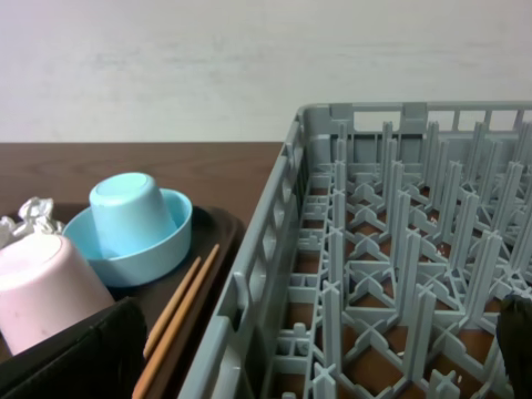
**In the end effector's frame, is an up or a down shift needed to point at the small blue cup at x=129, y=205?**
down

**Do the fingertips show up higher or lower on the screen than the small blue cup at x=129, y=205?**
lower

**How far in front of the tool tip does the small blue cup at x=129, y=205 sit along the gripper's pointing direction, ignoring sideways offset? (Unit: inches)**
approximately 8.0 in

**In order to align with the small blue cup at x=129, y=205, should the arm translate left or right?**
left

